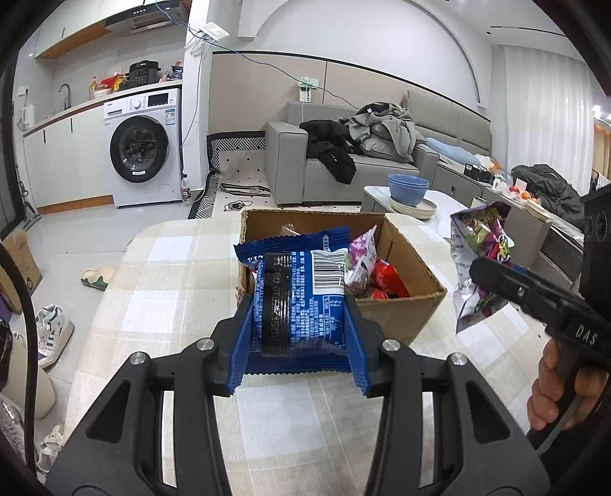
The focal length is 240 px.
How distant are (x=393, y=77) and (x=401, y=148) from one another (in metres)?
1.260

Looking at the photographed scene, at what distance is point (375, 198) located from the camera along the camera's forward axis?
4.487ft

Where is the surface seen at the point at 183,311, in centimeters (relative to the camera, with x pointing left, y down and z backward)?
(19.2, 11.8, -34.1)

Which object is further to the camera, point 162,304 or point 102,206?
point 102,206

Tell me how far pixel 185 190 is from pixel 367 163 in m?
1.790

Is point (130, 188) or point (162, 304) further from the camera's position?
point (130, 188)

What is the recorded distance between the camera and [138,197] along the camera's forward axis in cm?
194.0

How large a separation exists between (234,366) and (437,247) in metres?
0.698

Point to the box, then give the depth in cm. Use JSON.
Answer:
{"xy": [401, 316], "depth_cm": 24.2}

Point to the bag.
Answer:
(477, 259)

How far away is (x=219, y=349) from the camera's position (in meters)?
0.074

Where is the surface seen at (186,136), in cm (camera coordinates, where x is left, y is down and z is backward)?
(105.0, -94.7, -184.2)

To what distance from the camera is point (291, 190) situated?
215.3 cm

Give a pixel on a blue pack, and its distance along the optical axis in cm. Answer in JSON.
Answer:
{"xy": [302, 293], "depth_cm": 11.5}

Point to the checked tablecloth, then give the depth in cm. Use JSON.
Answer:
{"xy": [172, 274], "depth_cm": 40.9}

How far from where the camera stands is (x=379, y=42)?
219.4 cm

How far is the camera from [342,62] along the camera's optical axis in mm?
2293

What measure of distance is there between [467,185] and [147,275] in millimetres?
2117

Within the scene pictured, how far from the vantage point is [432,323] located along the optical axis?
37.7 centimetres

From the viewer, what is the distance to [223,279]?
42.1cm

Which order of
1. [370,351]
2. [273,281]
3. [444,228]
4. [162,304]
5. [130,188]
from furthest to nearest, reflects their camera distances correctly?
[130,188], [444,228], [162,304], [273,281], [370,351]
